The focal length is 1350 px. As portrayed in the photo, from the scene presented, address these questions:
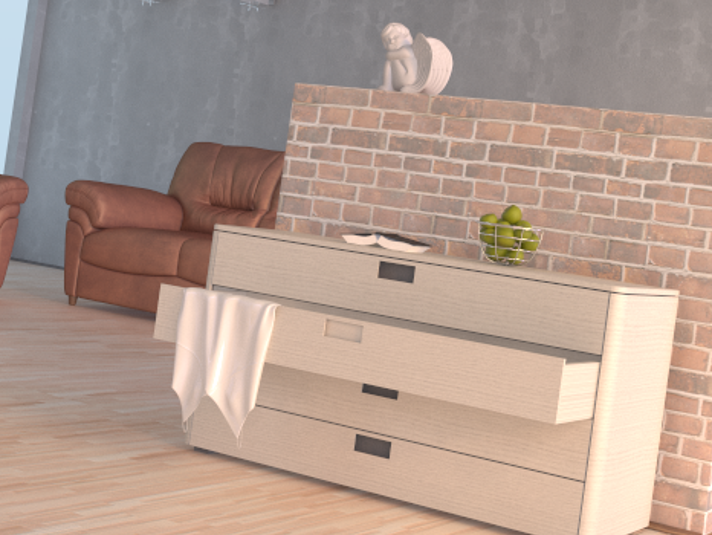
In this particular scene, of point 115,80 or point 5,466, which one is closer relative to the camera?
point 5,466

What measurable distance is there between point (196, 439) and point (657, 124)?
4.84ft

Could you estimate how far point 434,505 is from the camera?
328 cm

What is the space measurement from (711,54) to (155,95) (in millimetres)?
3806

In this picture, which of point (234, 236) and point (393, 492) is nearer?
point (393, 492)

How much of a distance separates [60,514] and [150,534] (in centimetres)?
21

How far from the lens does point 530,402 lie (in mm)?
2933

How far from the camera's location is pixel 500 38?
7778 millimetres

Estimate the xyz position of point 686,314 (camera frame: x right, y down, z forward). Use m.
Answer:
(0.84, 0.12, 3.44)

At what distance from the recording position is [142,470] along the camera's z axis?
338 centimetres

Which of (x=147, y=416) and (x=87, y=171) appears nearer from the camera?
(x=147, y=416)

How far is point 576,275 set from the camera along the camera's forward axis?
3424mm

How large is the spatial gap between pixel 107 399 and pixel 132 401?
3.1 inches

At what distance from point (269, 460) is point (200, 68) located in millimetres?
5734

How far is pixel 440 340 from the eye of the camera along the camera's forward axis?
305cm

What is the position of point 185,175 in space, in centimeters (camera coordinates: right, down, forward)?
(-96, -52, 764)

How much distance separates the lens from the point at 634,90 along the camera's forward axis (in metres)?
7.34

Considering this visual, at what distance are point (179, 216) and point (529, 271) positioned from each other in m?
4.50

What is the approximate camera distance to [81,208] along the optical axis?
7.08 metres

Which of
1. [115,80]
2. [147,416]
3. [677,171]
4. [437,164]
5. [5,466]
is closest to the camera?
[5,466]

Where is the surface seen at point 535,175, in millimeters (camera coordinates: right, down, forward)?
(489, -252, 3666)

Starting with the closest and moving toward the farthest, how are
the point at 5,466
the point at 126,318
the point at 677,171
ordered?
the point at 5,466 → the point at 677,171 → the point at 126,318

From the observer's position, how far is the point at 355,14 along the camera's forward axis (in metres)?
8.30
